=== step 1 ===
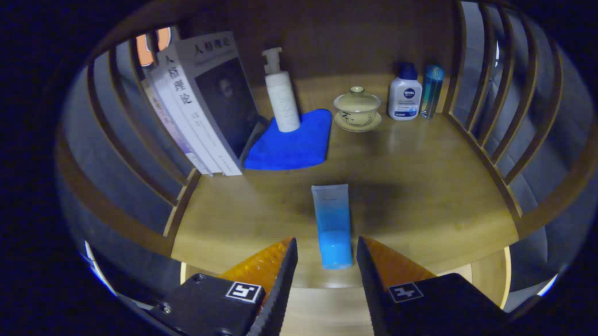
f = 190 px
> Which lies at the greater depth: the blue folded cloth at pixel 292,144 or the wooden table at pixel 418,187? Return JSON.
{"estimate": "blue folded cloth"}
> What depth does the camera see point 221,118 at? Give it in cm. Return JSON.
{"estimate_cm": 24.8}
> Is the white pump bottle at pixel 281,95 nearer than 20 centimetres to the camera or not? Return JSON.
{"estimate": false}
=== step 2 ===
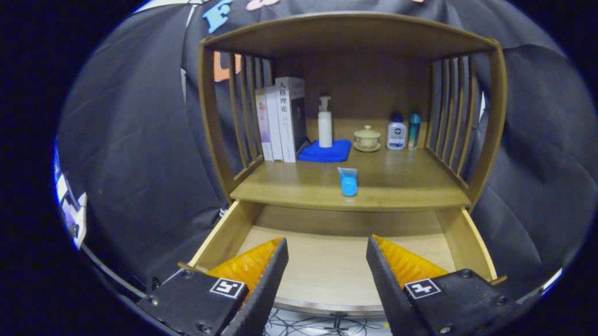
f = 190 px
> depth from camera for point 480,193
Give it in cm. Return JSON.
{"estimate_cm": 21.9}
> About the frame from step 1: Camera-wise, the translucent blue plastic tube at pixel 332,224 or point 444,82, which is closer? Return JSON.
{"estimate": "translucent blue plastic tube at pixel 332,224"}
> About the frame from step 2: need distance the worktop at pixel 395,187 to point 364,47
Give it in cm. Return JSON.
{"estimate_cm": 42.7}
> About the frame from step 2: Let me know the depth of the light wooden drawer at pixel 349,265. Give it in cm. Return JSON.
{"estimate_cm": 30.5}
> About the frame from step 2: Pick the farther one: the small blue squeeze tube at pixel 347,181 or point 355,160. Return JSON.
{"estimate": "point 355,160"}
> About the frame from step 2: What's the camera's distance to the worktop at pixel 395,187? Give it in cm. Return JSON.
{"estimate_cm": 34.2}
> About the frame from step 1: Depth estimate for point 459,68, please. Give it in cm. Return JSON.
{"estimate_cm": 18.8}
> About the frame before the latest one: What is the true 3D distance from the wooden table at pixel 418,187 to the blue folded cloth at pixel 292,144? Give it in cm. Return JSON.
{"estimate_cm": 19.9}
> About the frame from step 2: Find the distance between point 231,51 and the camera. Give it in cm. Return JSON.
{"estimate_cm": 33.0}
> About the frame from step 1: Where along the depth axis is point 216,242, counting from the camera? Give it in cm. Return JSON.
{"estimate_cm": 21.2}
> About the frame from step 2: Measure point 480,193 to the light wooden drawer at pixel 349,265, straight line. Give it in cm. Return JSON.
{"estimate_cm": 30.8}
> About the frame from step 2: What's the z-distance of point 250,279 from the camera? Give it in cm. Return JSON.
{"estimate_cm": 8.5}
